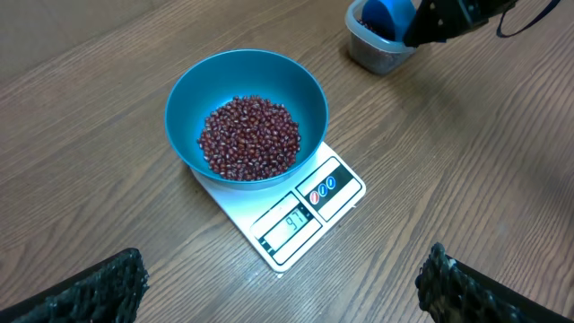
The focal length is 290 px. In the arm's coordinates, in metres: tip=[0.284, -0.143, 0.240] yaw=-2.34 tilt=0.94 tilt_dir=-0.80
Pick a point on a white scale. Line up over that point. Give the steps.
White scale: at (283, 214)
Spot straight below the gripper: (275, 300)
Gap right in the picture ≈ 0.006 m
Gap up in the picture ≈ 0.090 m
Picture right, in the arm's axes = (cos(yaw), sin(yaw)) = (cos(-2.34), sin(-2.34)) = (-0.696, -0.718)
Picture up, in the arm's axes = (-sin(yaw), cos(yaw)) = (0.718, -0.696)
Move = gap right * picture right + gap up * picture up = 0.006 * (-0.696, -0.718) + 0.090 * (0.718, -0.696) = (0.060, -0.067) m
Goal = tip + move = (0.284, -0.143) + (0.060, -0.067) = (0.344, -0.210) m
Distance to move = sqrt(0.060^2 + (-0.067)^2) = 0.090 m
Lined up before the move (within 0.02 m)? 0.090 >= 0.02, so no
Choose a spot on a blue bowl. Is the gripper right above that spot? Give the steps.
Blue bowl: at (244, 72)
Spot straight below the gripper: (275, 300)
Gap right in the picture ≈ -0.048 m
Gap up in the picture ≈ 0.249 m
Picture right, in the arm's axes = (cos(yaw), sin(yaw)) = (cos(-2.34), sin(-2.34)) = (-0.696, -0.718)
Picture up, in the arm's axes = (-sin(yaw), cos(yaw)) = (0.718, -0.696)
Move = gap right * picture right + gap up * picture up = -0.048 * (-0.696, -0.718) + 0.249 * (0.718, -0.696) = (0.212, -0.139) m
Goal = tip + move = (0.284, -0.143) + (0.212, -0.139) = (0.496, -0.282) m
Distance to move = sqrt(0.212^2 + (-0.139)^2) = 0.254 m
Lined up (within 0.02 m)? 0.254 >= 0.02, so no
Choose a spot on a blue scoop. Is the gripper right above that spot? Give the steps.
Blue scoop: at (387, 14)
Spot straight below the gripper: (275, 300)
Gap right in the picture ≈ 0.144 m
Gap up in the picture ≈ 0.359 m
Picture right, in the arm's axes = (cos(yaw), sin(yaw)) = (cos(-2.34), sin(-2.34)) = (-0.696, -0.718)
Picture up, in the arm's axes = (-sin(yaw), cos(yaw)) = (0.718, -0.696)
Move = gap right * picture right + gap up * picture up = 0.144 * (-0.696, -0.718) + 0.359 * (0.718, -0.696) = (0.158, -0.353) m
Goal = tip + move = (0.284, -0.143) + (0.158, -0.353) = (0.442, -0.496) m
Distance to move = sqrt(0.158^2 + (-0.353)^2) = 0.387 m
Lined up (within 0.02 m)? 0.387 >= 0.02, so no
